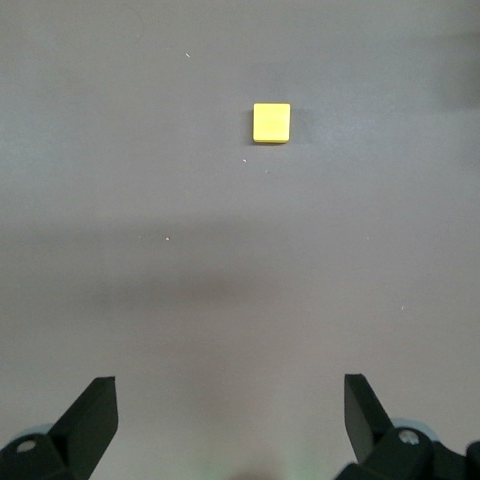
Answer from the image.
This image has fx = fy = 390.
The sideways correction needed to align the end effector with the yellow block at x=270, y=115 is 3.4 cm right.
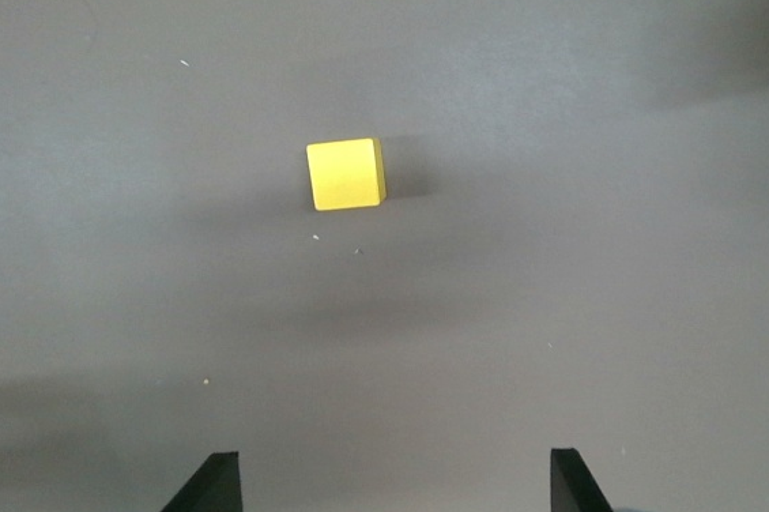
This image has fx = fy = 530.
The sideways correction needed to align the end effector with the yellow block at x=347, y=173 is 4.8 cm left.
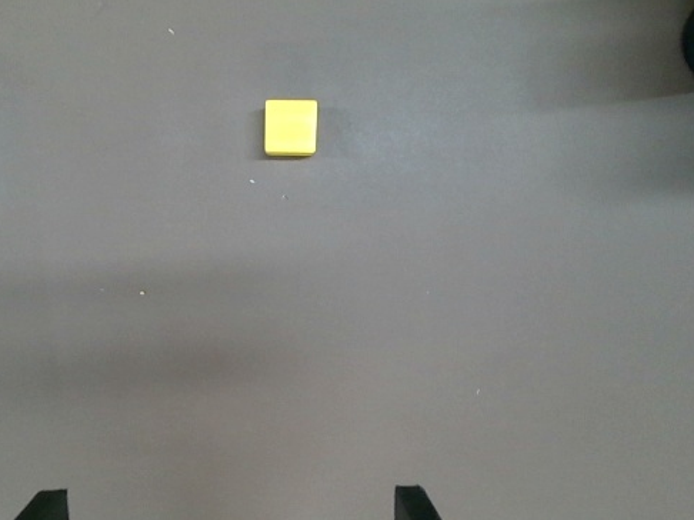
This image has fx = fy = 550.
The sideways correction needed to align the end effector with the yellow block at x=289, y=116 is 3.4 cm right.
